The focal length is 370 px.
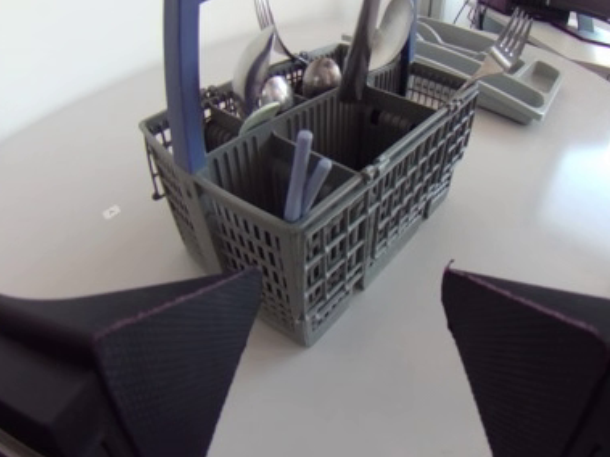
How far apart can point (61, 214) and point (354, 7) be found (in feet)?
3.36

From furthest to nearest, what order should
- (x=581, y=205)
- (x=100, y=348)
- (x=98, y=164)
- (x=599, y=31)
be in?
(x=599, y=31)
(x=98, y=164)
(x=581, y=205)
(x=100, y=348)

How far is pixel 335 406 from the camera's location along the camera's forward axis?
0.674ft

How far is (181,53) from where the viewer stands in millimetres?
136

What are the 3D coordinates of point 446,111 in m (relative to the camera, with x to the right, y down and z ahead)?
(0.094, -0.077, 0.221)

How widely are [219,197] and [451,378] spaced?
0.18 m

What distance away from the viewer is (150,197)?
13.96 inches

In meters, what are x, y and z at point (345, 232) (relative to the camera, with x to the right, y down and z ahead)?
(0.020, 0.002, 0.180)

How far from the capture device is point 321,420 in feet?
0.65

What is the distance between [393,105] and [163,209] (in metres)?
0.23

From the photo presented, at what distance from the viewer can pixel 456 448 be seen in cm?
17.6

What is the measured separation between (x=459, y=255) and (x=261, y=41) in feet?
0.74

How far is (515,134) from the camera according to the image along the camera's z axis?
42.0cm

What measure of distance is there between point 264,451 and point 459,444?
0.11 metres

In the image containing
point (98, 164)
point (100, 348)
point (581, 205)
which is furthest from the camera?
point (98, 164)

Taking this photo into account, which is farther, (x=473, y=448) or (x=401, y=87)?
(x=401, y=87)

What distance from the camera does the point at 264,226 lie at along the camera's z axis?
15.9 centimetres

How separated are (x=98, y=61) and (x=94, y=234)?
0.44 metres

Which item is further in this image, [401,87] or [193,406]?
[401,87]

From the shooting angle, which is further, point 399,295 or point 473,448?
point 399,295

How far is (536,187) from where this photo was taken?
34.0cm

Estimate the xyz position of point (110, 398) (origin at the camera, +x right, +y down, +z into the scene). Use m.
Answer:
(-0.030, 0.026, 0.046)

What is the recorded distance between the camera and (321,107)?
23.5 centimetres
